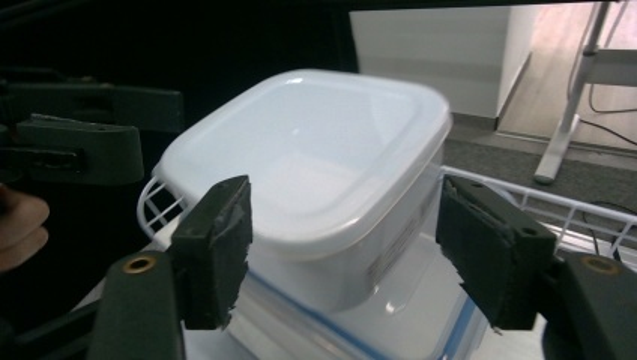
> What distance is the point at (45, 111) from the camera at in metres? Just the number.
0.175
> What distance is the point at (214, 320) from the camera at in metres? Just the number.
0.072
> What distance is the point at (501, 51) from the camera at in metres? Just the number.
1.403
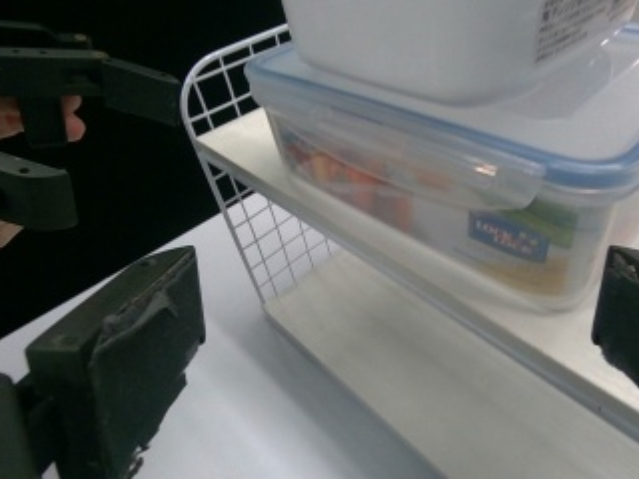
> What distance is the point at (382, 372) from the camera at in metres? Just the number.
0.363
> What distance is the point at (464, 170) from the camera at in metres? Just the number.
0.139
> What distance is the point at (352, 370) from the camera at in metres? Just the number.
0.371
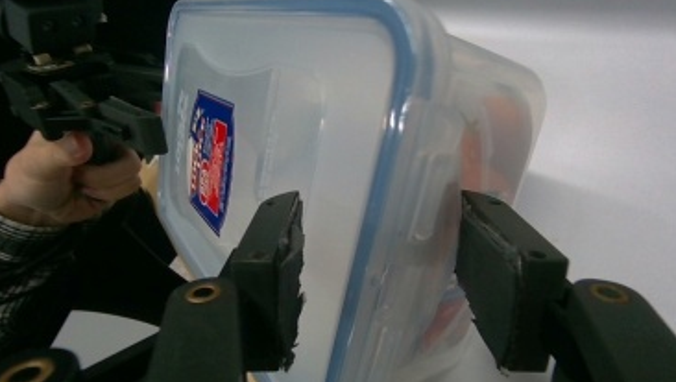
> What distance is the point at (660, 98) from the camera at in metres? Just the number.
0.146
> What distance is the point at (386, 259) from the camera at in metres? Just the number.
0.087
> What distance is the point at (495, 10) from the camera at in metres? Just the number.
0.217
